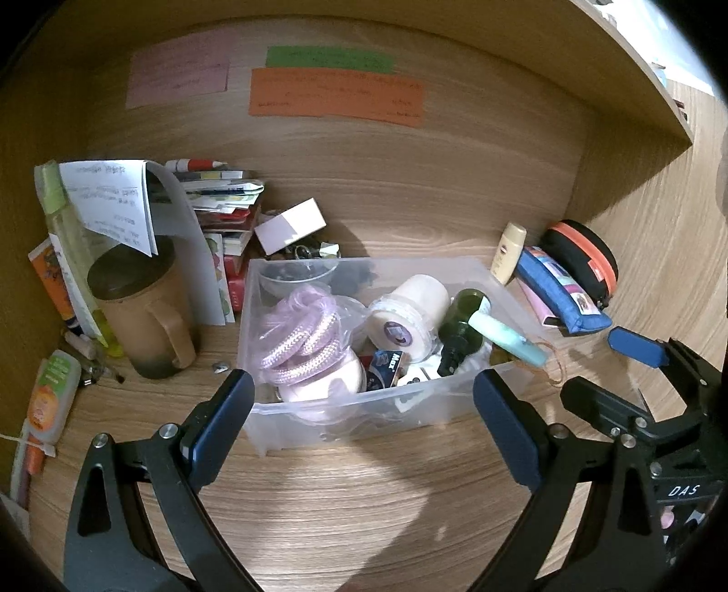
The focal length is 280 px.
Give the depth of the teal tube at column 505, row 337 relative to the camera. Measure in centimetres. about 19.3 centimetres
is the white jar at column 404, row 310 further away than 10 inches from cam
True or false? false
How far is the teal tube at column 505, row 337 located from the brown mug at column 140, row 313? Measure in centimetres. about 28.2 centimetres
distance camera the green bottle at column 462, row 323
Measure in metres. about 0.227 metres
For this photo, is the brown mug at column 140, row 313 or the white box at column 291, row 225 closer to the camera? the brown mug
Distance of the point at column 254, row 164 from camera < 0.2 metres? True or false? false
